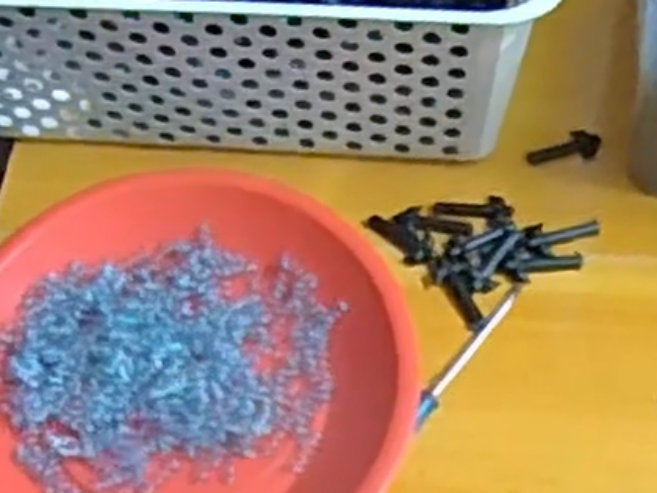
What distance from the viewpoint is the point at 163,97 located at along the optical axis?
0.522 metres

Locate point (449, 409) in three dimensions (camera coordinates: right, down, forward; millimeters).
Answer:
(49, 66, 475)

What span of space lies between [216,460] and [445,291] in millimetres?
125

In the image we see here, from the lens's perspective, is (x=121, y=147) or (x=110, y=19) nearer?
(x=110, y=19)

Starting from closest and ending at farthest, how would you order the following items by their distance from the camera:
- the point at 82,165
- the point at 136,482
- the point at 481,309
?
1. the point at 136,482
2. the point at 481,309
3. the point at 82,165

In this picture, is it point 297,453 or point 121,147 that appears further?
point 121,147

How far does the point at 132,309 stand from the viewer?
1.620ft

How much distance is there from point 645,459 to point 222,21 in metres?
0.245

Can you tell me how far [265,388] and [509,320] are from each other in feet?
0.357

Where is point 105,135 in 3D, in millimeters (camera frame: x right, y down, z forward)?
(-108, -54, 558)

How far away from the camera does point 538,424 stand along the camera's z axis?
474mm

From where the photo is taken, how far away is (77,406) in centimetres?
47.3

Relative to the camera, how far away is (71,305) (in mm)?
493

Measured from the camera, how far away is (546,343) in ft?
1.616

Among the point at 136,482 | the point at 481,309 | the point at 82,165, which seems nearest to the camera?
the point at 136,482

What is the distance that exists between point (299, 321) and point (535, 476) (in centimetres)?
11.7

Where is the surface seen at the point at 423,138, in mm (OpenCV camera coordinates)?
(43, -50, 533)

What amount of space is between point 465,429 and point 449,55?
6.03 inches

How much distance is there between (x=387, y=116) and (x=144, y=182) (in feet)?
0.373

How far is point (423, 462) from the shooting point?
46.7cm

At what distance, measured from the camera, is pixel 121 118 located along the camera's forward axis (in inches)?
21.44

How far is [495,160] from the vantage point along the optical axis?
55.5 cm
